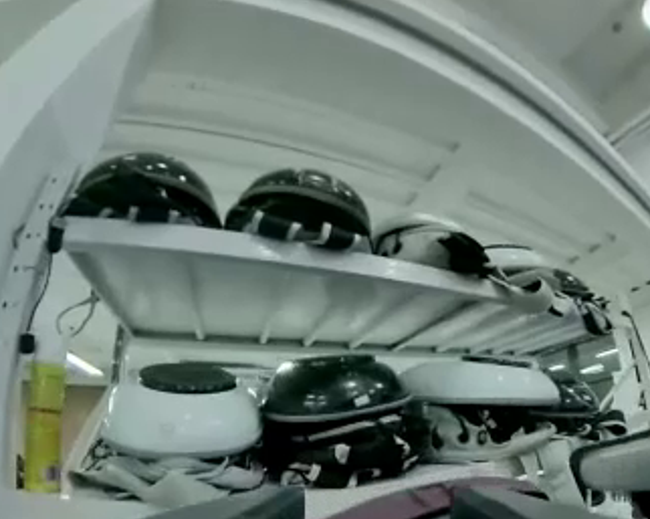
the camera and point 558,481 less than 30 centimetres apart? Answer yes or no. no
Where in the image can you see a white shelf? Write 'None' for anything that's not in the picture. 313,291
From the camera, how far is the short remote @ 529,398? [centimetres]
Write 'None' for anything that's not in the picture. None
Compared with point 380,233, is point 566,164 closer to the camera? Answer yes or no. no
